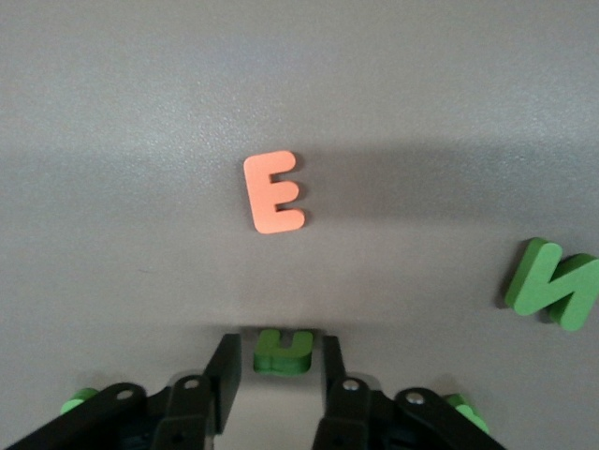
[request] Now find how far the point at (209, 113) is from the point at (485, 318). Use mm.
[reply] 146 mm.
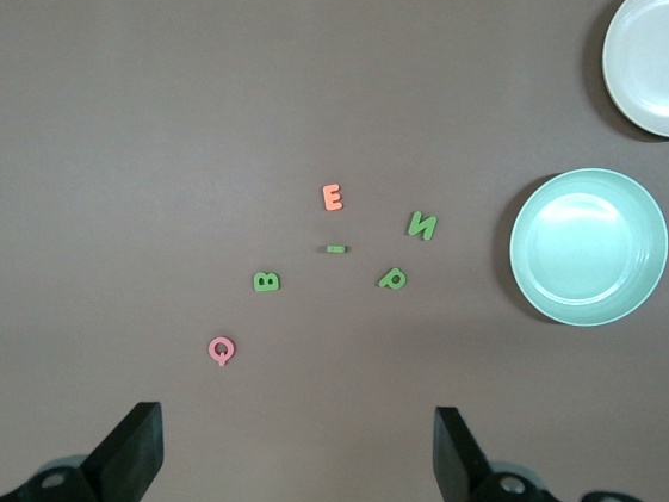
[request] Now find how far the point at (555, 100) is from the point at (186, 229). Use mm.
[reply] 503 mm.
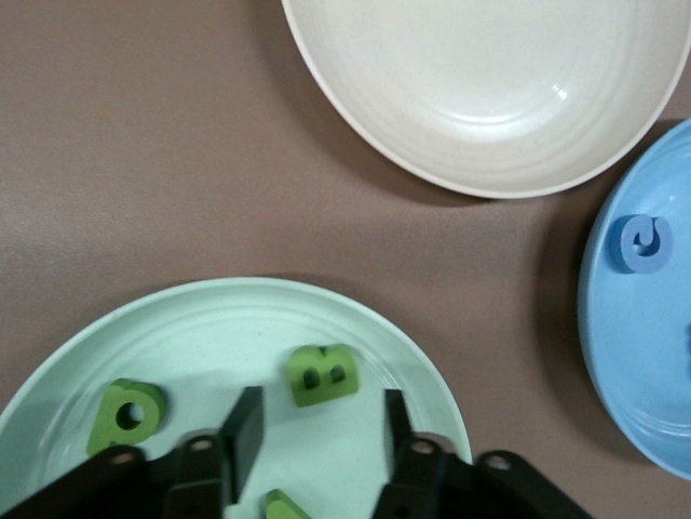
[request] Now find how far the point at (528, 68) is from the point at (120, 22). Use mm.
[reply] 187 mm.
